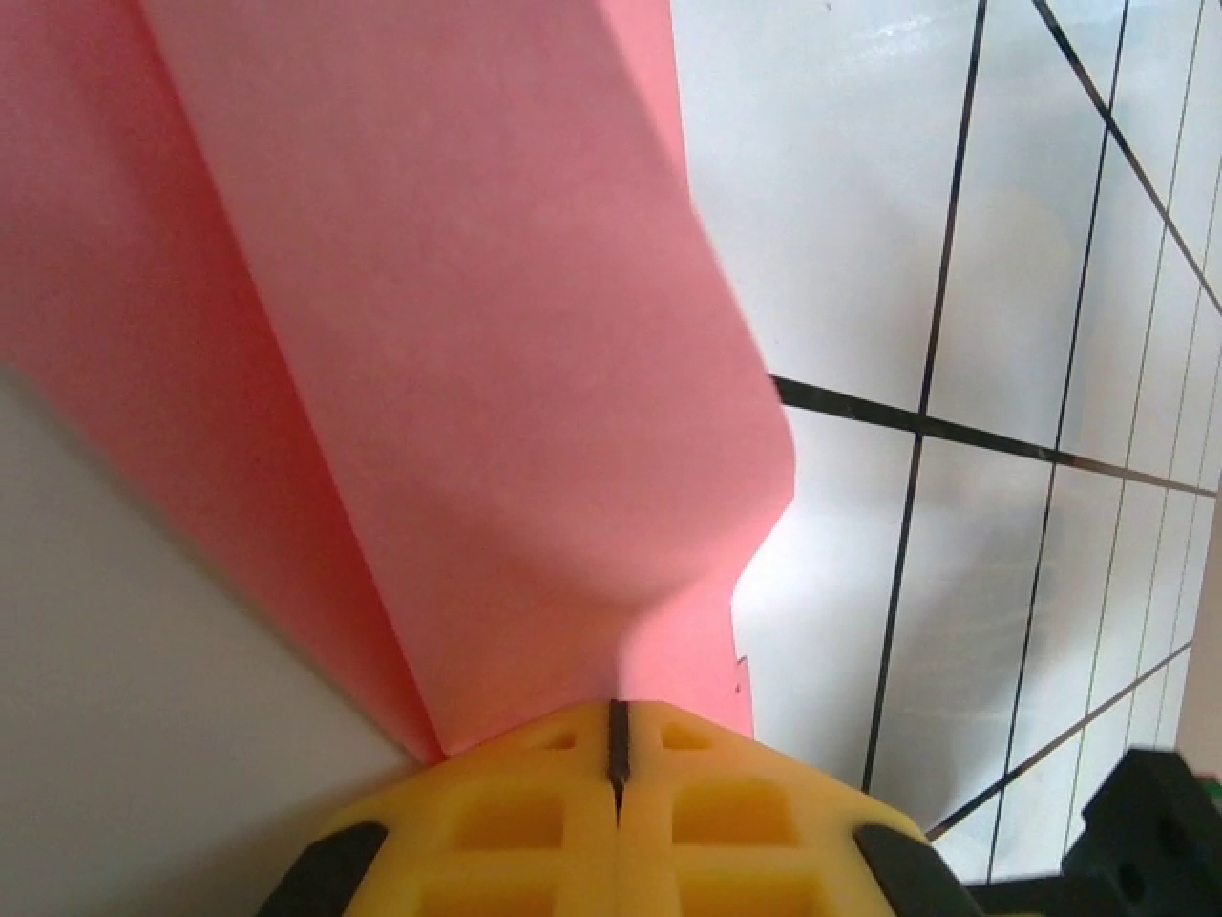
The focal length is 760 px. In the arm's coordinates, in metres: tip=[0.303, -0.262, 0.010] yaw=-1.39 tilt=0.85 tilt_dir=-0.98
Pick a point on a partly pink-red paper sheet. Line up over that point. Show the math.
Partly pink-red paper sheet: pixel (527, 402)
Spot straight below the gripper: (600, 728)
Error right in the picture ≈ -0.012 m
Error up in the picture ≈ 0.042 m
Picture right, in the arm's axes = (cos(yaw), sin(yaw)) = (cos(-1.39), sin(-1.39)) = (0.180, -0.984)
Picture up, in the arm's axes = (-sin(yaw), cos(yaw)) = (0.984, 0.180)
Move = error right * picture right + error up * picture up = -0.012 * (0.180, -0.984) + 0.042 * (0.984, 0.180) = (0.039, 0.019) m
Goal = tip + move = (0.303, -0.262) + (0.039, 0.019) = (0.342, -0.243) m
Length of the move = sqrt(0.039^2 + 0.019^2) = 0.043 m
Lined up to begin with (within 0.02 m)? 0.043 >= 0.02, so no
